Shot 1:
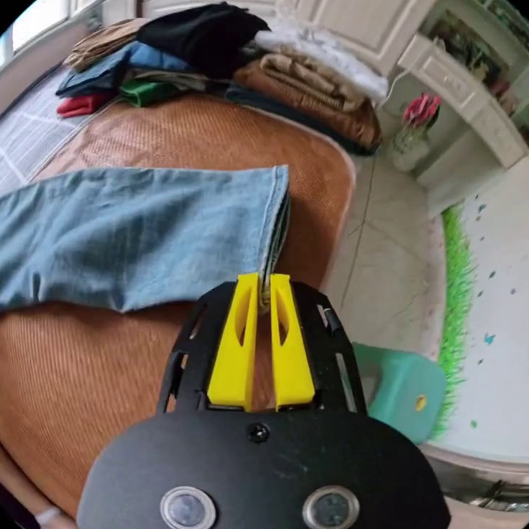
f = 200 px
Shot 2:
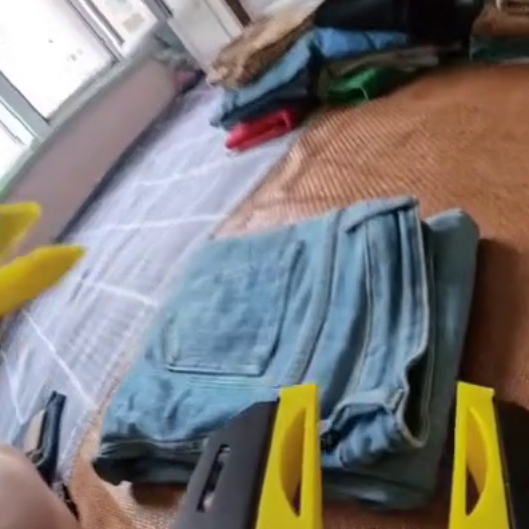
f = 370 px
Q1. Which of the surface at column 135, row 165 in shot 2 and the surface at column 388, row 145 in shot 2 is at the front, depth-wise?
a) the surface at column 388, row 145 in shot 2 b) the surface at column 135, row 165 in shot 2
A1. a

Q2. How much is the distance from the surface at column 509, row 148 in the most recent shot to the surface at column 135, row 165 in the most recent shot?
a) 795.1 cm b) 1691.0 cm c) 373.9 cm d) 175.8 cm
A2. d

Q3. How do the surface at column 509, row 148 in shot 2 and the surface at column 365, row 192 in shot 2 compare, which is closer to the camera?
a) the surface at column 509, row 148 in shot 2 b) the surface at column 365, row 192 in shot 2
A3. a

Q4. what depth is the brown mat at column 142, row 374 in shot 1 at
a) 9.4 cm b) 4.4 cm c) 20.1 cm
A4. c

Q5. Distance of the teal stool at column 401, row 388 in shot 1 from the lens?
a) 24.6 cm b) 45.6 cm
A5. b

